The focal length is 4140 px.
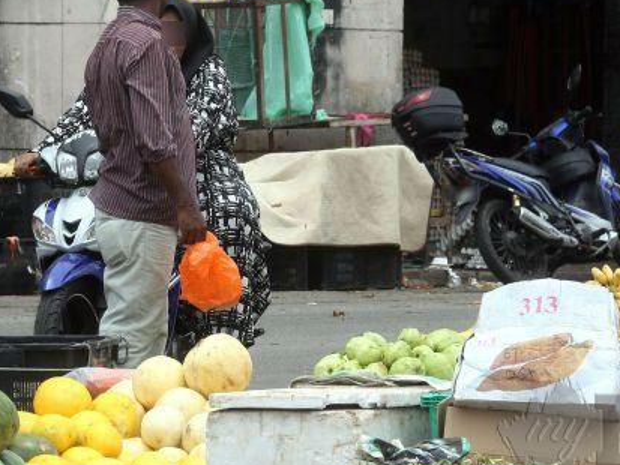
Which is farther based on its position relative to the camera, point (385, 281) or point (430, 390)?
point (385, 281)

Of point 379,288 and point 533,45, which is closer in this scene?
point 379,288

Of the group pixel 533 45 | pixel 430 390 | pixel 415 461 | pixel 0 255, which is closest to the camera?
pixel 415 461

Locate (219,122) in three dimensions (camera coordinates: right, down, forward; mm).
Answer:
(-374, -459, 17217)

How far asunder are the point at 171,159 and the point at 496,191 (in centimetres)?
1443

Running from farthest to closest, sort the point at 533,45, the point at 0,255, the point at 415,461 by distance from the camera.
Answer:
the point at 533,45, the point at 0,255, the point at 415,461

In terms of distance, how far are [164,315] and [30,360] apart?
78 cm

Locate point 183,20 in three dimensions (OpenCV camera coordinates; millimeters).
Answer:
(-507, -853, 16632)

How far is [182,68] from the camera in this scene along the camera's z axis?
55.7ft

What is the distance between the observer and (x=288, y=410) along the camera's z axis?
13694 mm

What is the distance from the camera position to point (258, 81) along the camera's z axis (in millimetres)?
31187

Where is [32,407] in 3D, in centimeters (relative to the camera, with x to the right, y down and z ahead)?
(-103, 65, 1540)

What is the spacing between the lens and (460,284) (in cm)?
3087

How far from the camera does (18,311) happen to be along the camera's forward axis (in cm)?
2676

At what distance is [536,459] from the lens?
13.6m

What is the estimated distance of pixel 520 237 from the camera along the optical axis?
29.6m

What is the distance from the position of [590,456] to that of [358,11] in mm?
18729

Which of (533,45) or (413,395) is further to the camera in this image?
(533,45)

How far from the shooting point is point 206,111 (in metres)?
17.1

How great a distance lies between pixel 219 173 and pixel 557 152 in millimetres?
13369

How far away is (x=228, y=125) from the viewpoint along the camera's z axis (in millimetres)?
17406

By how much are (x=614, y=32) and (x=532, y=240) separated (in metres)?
9.28

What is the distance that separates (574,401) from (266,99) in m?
17.9
